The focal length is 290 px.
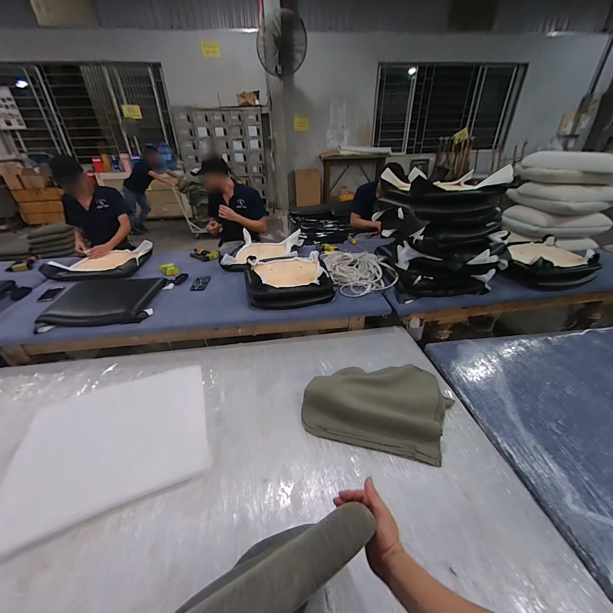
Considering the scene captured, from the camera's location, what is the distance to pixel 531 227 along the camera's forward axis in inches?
83.90

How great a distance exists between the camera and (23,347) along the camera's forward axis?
1372 mm

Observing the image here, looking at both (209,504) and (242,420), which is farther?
(242,420)

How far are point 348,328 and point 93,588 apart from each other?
1.244m

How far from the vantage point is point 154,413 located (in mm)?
1048

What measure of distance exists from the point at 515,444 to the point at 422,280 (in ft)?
2.574

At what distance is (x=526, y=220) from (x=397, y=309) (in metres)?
1.478

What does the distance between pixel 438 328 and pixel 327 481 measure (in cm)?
111.2

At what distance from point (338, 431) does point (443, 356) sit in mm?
633

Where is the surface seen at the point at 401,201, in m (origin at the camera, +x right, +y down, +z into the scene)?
(0.493, -0.543, 1.494)

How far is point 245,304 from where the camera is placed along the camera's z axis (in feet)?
4.985

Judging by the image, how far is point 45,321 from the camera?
4.428 feet

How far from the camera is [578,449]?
2.948 ft

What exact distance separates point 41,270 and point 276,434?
182.7 centimetres

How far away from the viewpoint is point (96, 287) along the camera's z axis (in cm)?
169.0

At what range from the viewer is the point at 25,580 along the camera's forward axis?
695 millimetres

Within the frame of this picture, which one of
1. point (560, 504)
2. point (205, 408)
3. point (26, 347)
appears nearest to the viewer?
point (560, 504)

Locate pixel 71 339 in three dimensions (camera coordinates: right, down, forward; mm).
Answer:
(-1113, 158, 1366)

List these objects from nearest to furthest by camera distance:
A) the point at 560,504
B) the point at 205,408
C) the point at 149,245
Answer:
the point at 560,504
the point at 205,408
the point at 149,245

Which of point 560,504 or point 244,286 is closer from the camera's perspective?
point 560,504

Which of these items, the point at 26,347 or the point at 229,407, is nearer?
the point at 229,407

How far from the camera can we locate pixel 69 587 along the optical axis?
68.1 centimetres

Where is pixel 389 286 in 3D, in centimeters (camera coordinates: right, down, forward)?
(45.8, -10.9, 159.1)
